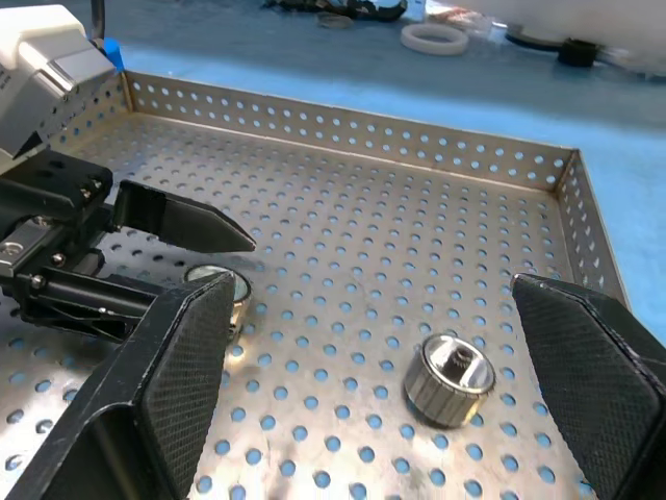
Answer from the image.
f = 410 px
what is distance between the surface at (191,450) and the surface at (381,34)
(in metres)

0.632 meters.

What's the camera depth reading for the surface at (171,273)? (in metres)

0.230 meters.

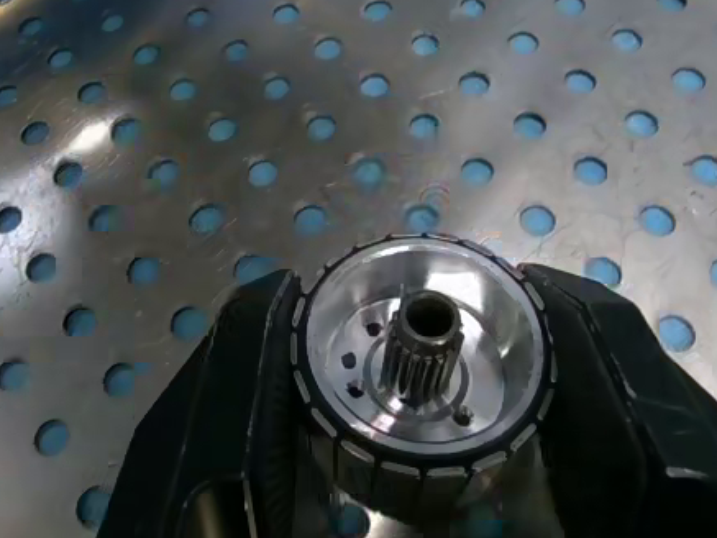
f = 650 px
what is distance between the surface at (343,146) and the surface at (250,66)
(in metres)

0.032 meters.

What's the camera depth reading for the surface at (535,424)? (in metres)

0.082 meters.

